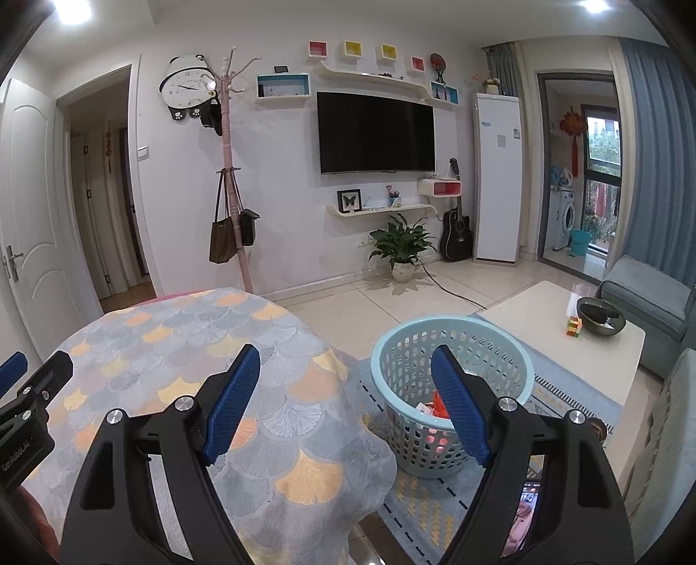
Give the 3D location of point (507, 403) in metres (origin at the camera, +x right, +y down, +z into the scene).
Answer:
(0.051, 0.039, 0.068)

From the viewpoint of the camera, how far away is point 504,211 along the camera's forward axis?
2.181m

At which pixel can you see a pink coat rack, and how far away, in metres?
(227,145), 1.264 metres

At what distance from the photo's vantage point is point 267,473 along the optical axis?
16.6cm

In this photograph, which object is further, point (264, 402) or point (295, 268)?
point (295, 268)

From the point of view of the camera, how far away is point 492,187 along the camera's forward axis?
213.7 centimetres

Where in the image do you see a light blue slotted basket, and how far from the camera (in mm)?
[487, 356], 444 mm

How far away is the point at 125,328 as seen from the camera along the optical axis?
1.127 ft

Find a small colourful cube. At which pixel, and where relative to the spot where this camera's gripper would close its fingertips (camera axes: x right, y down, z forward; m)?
(573, 326), offset (0.835, 0.128, 0.591)

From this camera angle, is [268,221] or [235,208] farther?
[268,221]

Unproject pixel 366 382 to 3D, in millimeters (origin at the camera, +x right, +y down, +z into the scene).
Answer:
(49, 264, 670)

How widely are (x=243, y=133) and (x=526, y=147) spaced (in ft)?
8.306

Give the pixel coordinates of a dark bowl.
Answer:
(600, 320)

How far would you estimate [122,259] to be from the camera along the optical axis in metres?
2.272

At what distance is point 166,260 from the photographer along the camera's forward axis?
151.1 cm

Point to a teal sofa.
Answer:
[644,304]

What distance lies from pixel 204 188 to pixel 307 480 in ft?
5.751

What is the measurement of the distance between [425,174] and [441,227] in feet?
1.814

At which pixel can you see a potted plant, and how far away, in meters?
[403,248], 1.963 meters

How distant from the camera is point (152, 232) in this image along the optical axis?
1.405 metres

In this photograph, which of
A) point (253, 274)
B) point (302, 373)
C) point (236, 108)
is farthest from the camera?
point (253, 274)

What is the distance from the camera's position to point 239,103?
136.1 cm

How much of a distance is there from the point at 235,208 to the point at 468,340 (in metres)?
1.388
